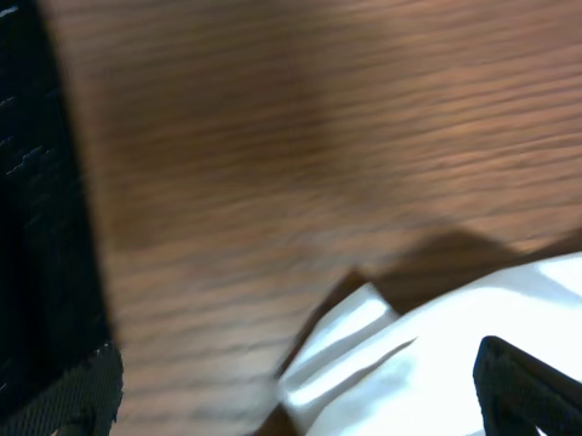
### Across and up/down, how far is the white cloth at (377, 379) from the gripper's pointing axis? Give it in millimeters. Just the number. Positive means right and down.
37, 61

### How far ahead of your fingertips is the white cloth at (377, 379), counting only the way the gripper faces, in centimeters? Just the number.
4.8

